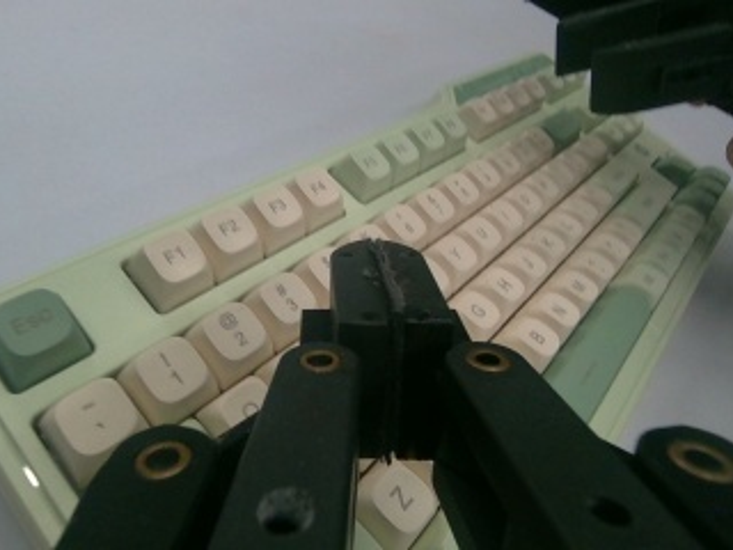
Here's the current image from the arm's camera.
[request] I'm trying to figure out if the surface at (232, 273) or the surface at (438, 468) is closer to the camera. Which?
1. the surface at (232, 273) 2. the surface at (438, 468)
[reply] 2
[request] I'm trying to figure out if the surface at (546, 230) or the surface at (257, 67) is closer to the camera. Which?
1. the surface at (257, 67) 2. the surface at (546, 230)
[reply] 2
[request] I'm trying to figure out if the surface at (495, 372) or the surface at (257, 81) is closer to the camera. Which?
1. the surface at (257, 81) 2. the surface at (495, 372)
[reply] 2
[request] Determine the distance from the surface at (495, 372) to the surface at (546, 230).
1. 231 millimeters 2. 147 millimeters
[reply] 2
[request] The surface at (232, 273) to the surface at (257, 81), how far?
1. 166 millimeters 2. 108 millimeters
[reply] 1
